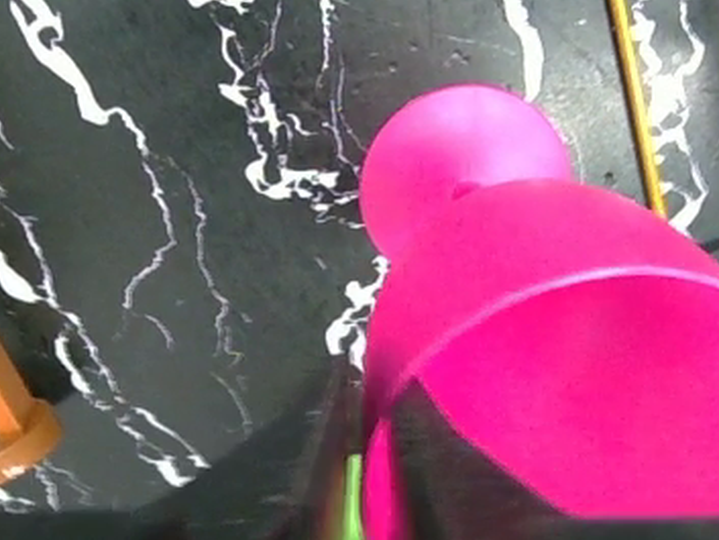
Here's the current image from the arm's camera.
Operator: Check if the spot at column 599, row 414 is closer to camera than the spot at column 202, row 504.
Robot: no
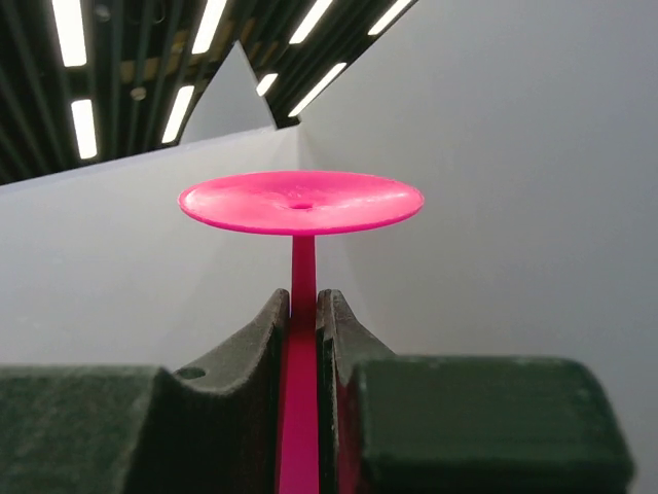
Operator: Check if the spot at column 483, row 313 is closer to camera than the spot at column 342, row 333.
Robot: no
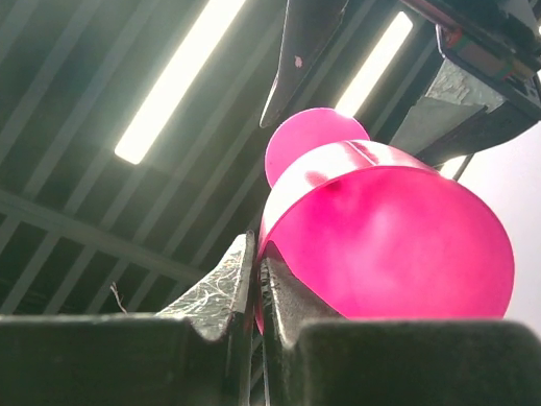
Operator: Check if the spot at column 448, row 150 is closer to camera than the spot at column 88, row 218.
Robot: yes
